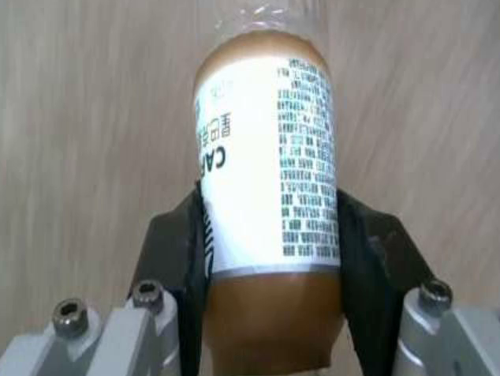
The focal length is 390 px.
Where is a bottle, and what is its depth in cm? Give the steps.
Location: (263, 107)
Edge pixels: (204, 201), (335, 196)
Span in pixels = sqrt((335 - 204)^2 + (201 - 196)^2) = 131 px
Actual span ≈ 4.1 cm
Distance = focal length * actual span / span in pixels = 390 * 4.1 / 131 = 12.2 cm
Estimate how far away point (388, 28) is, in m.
0.275
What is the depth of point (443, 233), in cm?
21.1
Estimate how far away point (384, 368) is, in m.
0.092
